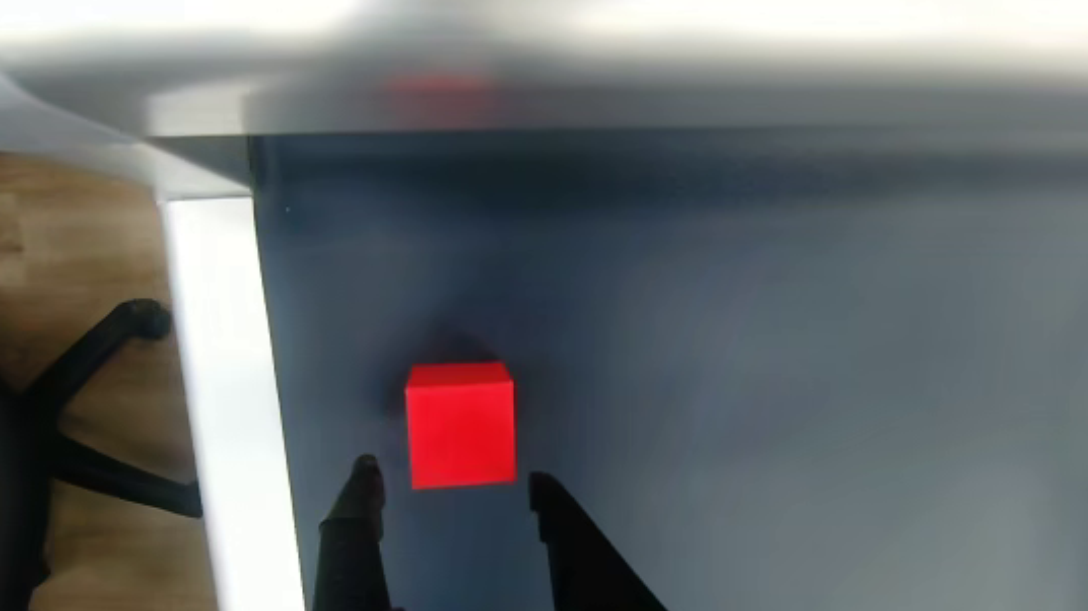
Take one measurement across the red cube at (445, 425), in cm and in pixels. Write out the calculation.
Physical size ≈ 3.0 cm
Edges: (409, 427), (513, 423)
Apparent size = √((513 − 409)² + (427 − 423)²) = 104 px
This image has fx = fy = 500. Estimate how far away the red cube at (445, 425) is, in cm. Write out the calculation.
Depth = focal length × physical size / apparent size = 500 × 3.0 / 104 = 14.4 cm
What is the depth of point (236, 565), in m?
0.18
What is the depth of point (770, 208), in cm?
18.3
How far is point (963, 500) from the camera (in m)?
0.20
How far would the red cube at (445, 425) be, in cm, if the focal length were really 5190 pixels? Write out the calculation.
Depth = focal length × physical size / apparent size = 5190 × 3.0 / 104 = 149.7 cm
